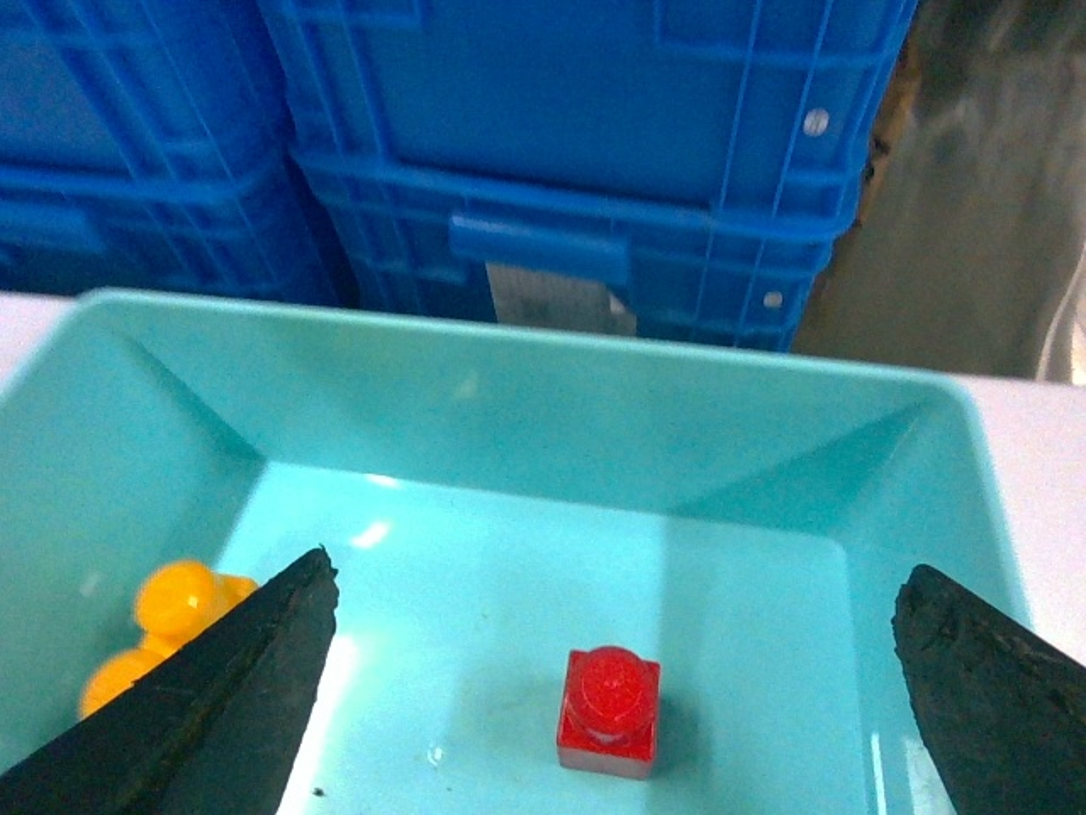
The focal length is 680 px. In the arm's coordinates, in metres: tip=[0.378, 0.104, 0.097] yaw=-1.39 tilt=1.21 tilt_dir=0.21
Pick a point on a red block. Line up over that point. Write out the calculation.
Red block: pixel (610, 710)
Where the gripper would land: (611, 807)
Offset right in the picture ≈ 0.000 m
Offset up in the picture ≈ 0.017 m
Picture right, in the arm's axes = (cos(yaw), sin(yaw)) = (cos(-1.39), sin(-1.39)) = (0.180, -0.984)
Picture up, in the arm's axes = (-sin(yaw), cos(yaw)) = (0.984, 0.180)
Move = offset right × picture right + offset up × picture up = 0.000 × (0.180, -0.984) + 0.017 × (0.984, 0.180) = (0.017, 0.003) m
Goal = tip + move = (0.378, 0.104) + (0.017, 0.003) = (0.395, 0.107) m
Distance to move = √(0.017² + 0.003²) = 0.017 m
Already lined up (within 0.02 m)? 0.017 < 0.02, so yes
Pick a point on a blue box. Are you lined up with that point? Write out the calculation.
Blue box: pixel (594, 119)
Where the gripper would land: (611, 807)
Offset right in the picture ≈ 0.002 m
Offset up in the picture ≈ 0.283 m
Picture right, in the arm's axes = (cos(yaw), sin(yaw)) = (cos(-1.39), sin(-1.39)) = (0.180, -0.984)
Picture up, in the arm's axes = (-sin(yaw), cos(yaw)) = (0.984, 0.180)
Move = offset right × picture right + offset up × picture up = 0.002 × (0.180, -0.984) + 0.283 × (0.984, 0.180) = (0.279, 0.049) m
Goal = tip + move = (0.378, 0.104) + (0.279, 0.049) = (0.657, 0.153) m
Distance to move = √(0.279² + 0.049²) = 0.283 m
Lined up (within 0.02 m)? 0.283 ≥ 0.02, so no
